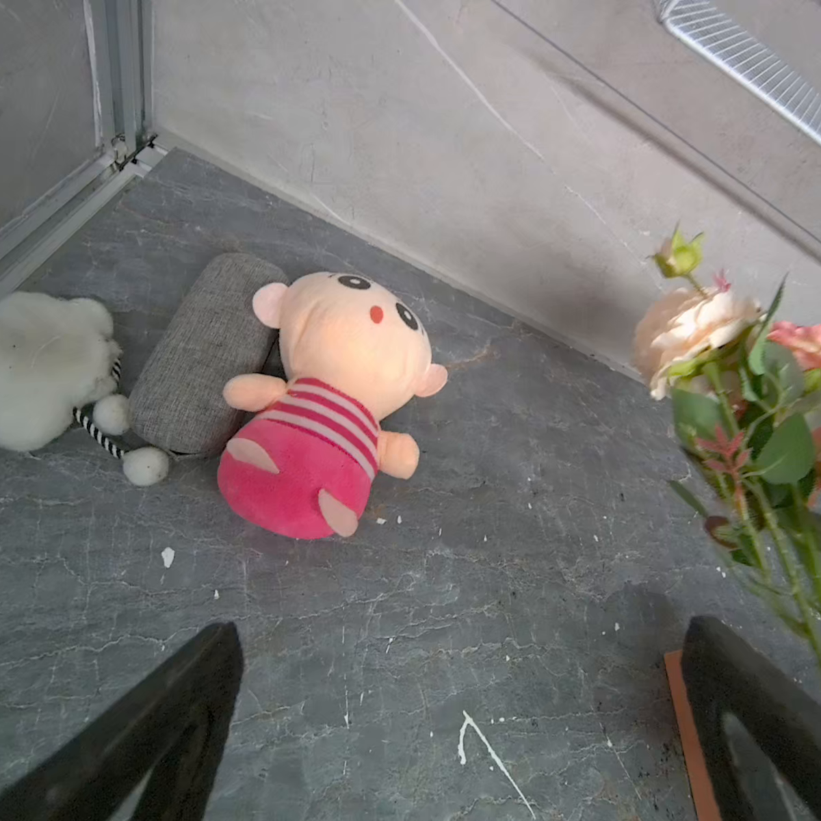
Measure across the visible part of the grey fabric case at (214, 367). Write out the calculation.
Actual size ≈ 15.4 cm
Edge pixels: (167, 450), (273, 264)
Apparent size = √((273 - 167)² + (450 - 264)²) = 214 px
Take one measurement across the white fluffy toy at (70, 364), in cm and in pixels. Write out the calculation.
Actual size ≈ 8.6 cm
Edge pixels: (49, 442), (88, 299)
Apparent size = √((88 - 49)² + (442 - 299)²) = 148 px
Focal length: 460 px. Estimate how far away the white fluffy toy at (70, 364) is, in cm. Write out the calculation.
Distance = focal length · actual size / apparent size = 460 · 8.6 / 148 = 26.7 cm
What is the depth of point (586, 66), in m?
0.391
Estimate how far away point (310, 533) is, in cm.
27.0
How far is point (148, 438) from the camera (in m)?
0.276
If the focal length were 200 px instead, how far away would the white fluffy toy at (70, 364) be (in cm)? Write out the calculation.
Distance = focal length · actual size / apparent size = 200 · 8.6 / 148 = 11.6 cm
